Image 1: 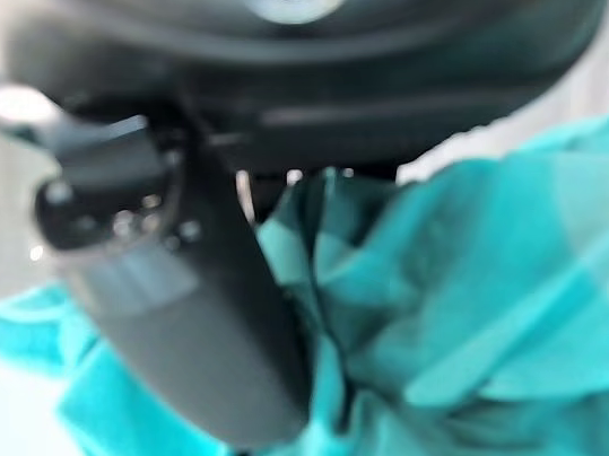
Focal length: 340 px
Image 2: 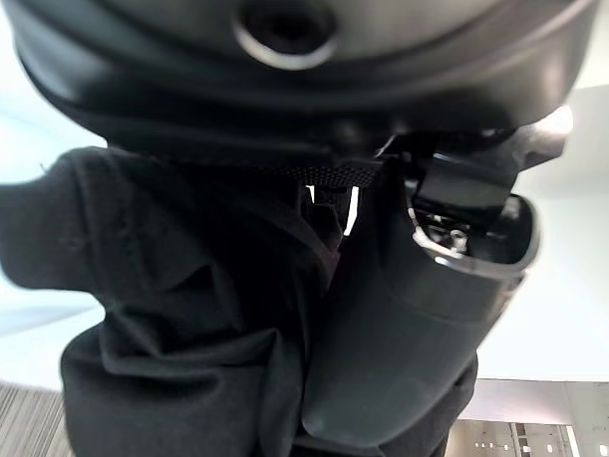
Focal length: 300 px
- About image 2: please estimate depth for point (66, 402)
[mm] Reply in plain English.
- It's 64 millimetres away.
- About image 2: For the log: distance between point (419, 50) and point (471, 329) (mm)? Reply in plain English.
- It comes to 51 millimetres.
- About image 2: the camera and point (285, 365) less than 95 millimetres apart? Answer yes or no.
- Yes
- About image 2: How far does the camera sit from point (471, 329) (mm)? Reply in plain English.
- Its depth is about 58 millimetres.
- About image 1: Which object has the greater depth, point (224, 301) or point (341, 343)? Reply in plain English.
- Point (341, 343) is the more distant one.
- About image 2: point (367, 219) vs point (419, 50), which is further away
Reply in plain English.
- That's point (367, 219).
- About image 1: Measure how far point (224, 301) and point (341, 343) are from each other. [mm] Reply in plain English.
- approx 35 millimetres
